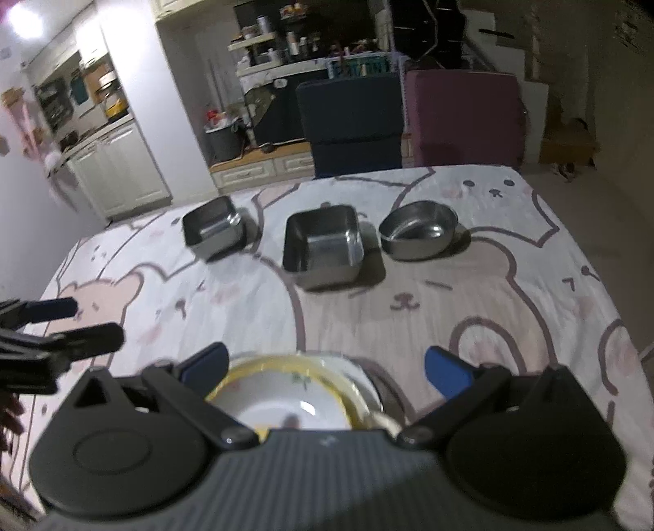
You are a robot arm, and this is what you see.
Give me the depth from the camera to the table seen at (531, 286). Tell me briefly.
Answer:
Close to 0.34 meters.
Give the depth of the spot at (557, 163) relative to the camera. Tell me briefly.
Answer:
It's about 1.85 meters away.
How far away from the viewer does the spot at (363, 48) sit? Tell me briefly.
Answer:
1.63 meters, roughly.
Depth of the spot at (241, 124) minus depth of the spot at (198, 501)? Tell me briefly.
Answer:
It's 2.01 meters farther away.
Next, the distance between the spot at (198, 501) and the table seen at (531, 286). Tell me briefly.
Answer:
It's about 0.42 meters.
